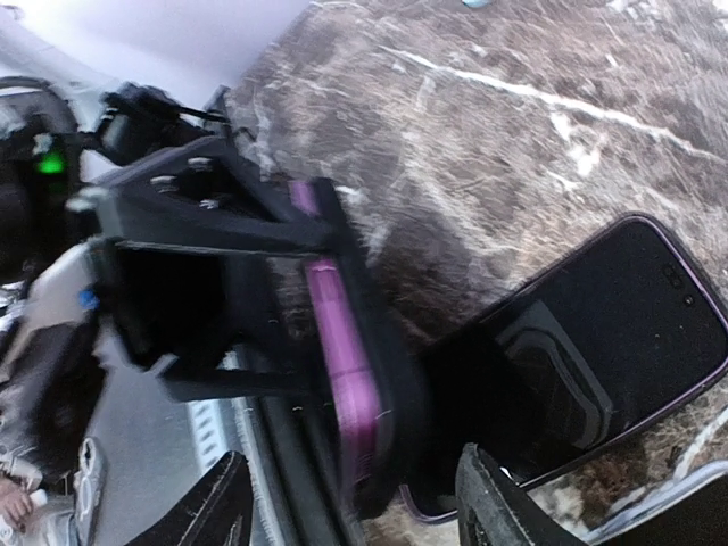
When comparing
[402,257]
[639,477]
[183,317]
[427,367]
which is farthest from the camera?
[402,257]

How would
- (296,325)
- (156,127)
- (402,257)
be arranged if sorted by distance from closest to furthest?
(402,257) < (296,325) < (156,127)

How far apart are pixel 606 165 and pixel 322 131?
224 mm

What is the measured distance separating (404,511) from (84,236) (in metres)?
0.184

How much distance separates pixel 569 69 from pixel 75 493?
759mm

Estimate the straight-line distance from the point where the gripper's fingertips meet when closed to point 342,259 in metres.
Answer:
0.065

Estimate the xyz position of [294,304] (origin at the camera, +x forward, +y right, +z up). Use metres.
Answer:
(0.255, -0.039, -0.020)

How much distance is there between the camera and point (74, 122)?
0.198 metres

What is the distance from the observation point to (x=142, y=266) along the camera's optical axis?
5.85 inches

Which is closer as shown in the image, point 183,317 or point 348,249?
point 348,249

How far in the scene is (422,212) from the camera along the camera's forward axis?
0.213 m

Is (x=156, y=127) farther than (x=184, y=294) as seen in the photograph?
Yes

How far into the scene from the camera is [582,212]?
0.504 ft

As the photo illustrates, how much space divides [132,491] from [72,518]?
12.08 inches

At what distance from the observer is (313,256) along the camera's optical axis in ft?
0.423

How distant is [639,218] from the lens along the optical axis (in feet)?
0.410

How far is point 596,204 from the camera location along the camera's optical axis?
0.493 ft

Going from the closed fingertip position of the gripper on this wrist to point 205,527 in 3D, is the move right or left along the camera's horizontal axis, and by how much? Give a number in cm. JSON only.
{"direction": "left", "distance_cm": 2.9}

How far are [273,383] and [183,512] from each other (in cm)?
11.1

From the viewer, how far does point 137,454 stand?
331 millimetres

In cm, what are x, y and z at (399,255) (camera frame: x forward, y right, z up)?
(21.3, 2.5, 1.0)

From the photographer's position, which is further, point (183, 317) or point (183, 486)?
point (183, 486)

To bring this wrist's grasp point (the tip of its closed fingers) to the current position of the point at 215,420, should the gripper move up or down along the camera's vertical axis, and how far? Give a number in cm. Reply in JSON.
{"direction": "down", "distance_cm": 5.7}

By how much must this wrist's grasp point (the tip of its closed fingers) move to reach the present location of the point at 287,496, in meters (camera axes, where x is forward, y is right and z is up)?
(0.109, -0.040, -0.079)

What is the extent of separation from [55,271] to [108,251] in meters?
0.029

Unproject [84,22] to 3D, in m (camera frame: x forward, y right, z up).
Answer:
(0.387, -0.388, 0.363)

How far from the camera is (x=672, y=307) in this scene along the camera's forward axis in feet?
0.352
